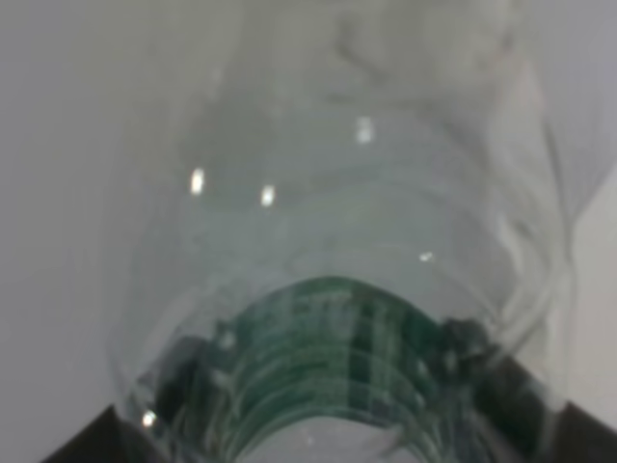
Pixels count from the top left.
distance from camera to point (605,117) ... 0.369 m
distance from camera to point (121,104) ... 0.287 m
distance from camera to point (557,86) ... 0.356 m
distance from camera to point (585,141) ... 0.372 m
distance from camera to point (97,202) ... 0.300 m
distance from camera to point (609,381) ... 0.324 m
